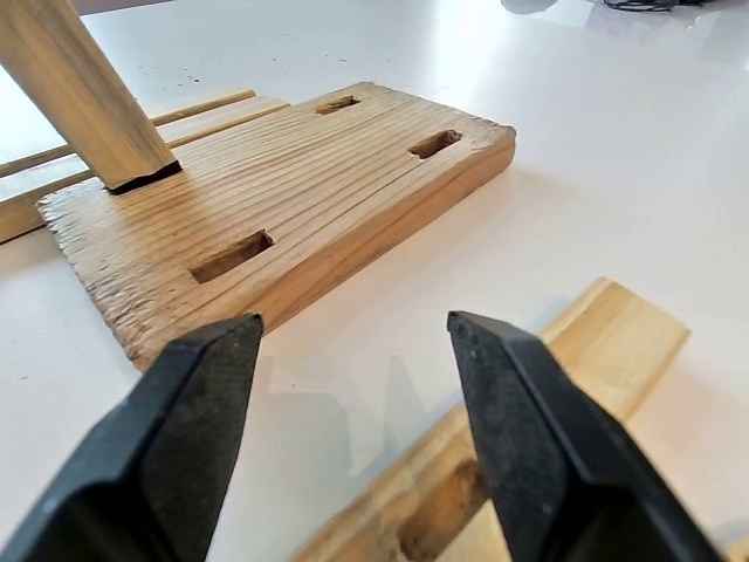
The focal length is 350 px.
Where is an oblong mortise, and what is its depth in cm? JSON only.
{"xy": [255, 242], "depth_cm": 15.2}
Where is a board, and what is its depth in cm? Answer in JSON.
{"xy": [284, 201], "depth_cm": 16.4}
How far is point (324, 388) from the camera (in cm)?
13.0
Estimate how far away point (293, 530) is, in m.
0.102
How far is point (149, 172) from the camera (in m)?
0.176
